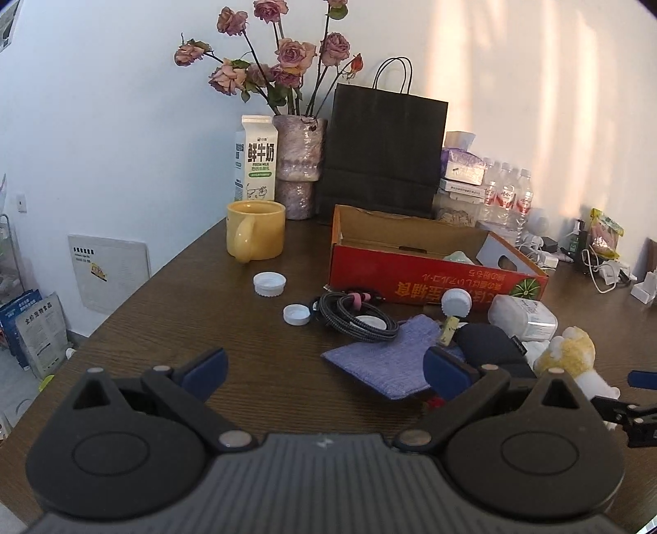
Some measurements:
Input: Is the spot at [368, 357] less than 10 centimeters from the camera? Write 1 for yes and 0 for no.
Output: 0
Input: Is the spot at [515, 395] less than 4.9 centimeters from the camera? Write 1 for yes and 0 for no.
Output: 0
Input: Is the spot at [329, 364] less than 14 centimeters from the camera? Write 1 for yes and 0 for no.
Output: 0
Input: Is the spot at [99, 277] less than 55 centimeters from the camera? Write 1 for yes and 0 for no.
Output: 0
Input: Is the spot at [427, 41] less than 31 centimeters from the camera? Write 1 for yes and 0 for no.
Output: 0
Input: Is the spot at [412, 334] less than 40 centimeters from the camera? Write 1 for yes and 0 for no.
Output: 1
